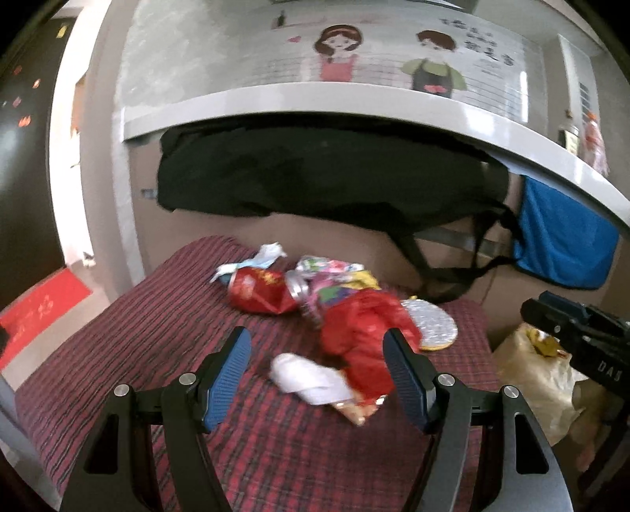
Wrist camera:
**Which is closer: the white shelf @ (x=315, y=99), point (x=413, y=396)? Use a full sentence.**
Between the white shelf @ (x=315, y=99) and point (x=413, y=396), the one closer to the camera is point (x=413, y=396).

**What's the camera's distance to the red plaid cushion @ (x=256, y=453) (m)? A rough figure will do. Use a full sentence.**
The camera is separated from the red plaid cushion @ (x=256, y=453) by 0.16 m.

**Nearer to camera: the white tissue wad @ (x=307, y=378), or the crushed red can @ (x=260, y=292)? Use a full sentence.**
Looking at the white tissue wad @ (x=307, y=378) and the crushed red can @ (x=260, y=292), what sits nearer the lens is the white tissue wad.

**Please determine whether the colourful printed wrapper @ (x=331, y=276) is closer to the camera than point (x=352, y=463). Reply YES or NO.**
NO

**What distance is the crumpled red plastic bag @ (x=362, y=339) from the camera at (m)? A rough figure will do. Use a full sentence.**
From where the picture was taken, the crumpled red plastic bag @ (x=362, y=339) is about 0.22 m away.

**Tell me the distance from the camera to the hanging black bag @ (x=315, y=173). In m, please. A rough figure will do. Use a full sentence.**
The estimated depth of the hanging black bag @ (x=315, y=173) from the camera is 0.37 m.

